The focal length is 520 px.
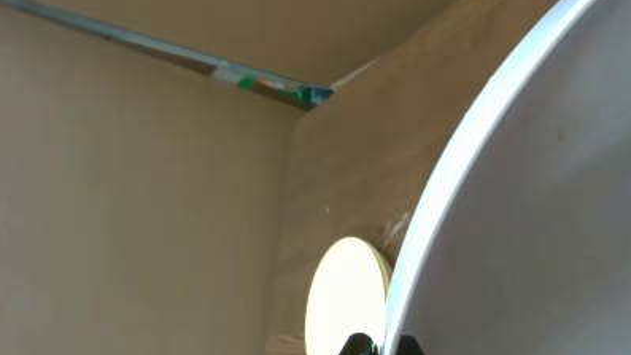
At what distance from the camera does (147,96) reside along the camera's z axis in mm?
892

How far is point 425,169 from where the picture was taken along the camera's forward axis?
57.3 centimetres

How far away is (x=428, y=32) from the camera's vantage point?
2.088 feet

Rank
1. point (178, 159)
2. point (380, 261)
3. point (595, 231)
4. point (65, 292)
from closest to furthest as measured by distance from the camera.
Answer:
point (595, 231)
point (380, 261)
point (65, 292)
point (178, 159)

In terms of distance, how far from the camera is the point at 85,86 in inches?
33.51

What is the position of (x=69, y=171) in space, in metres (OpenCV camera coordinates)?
(-0.358, -0.009, 0.808)

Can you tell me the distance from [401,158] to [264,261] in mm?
380

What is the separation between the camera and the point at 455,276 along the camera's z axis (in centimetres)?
10.6

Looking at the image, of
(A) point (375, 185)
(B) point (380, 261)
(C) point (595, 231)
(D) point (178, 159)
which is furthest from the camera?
(D) point (178, 159)

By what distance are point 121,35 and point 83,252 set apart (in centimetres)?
35.1

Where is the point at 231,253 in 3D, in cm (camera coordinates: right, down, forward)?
(-13.7, 12.7, 88.6)

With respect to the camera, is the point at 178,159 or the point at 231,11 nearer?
the point at 231,11

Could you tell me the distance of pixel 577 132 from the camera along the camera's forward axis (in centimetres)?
10.5

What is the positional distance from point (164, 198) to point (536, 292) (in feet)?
2.62

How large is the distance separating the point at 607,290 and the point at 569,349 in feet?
0.06

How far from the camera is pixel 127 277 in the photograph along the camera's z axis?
0.81m

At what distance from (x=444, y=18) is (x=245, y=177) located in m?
0.47

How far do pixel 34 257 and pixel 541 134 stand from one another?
793 millimetres

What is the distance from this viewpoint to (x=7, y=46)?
0.82 m

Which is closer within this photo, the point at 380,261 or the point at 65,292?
the point at 380,261

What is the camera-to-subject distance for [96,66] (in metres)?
0.87

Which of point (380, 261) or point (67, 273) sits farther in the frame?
point (67, 273)

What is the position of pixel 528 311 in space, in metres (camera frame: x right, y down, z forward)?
(0.050, 0.031, 0.115)
